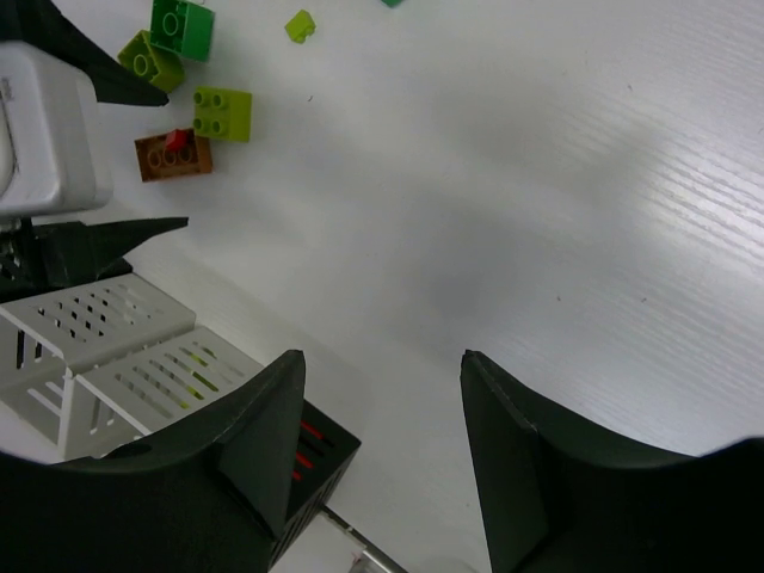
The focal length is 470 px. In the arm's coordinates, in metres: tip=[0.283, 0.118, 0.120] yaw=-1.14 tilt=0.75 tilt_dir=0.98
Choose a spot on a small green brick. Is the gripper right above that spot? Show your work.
Small green brick: pixel (221, 110)
Spot straight below the gripper: (489, 279)
Offset right in the picture ≈ -0.171 m
Offset up in the picture ≈ 0.100 m
Picture right, in the arm's axes = (cos(yaw), sin(yaw)) = (cos(-1.14), sin(-1.14)) = (0.418, -0.909)
Picture up, in the arm's axes = (-sin(yaw), cos(yaw)) = (0.909, 0.418)
Move = offset right × picture right + offset up × picture up = -0.171 × (0.418, -0.909) + 0.100 × (0.909, 0.418) = (0.019, 0.197) m
Goal = tip + move = (0.283, 0.118) + (0.019, 0.197) = (0.302, 0.315) m
Length of the move = √(0.019² + 0.197²) = 0.198 m
Lined up (within 0.02 m)? 0.198 ≥ 0.02, so no
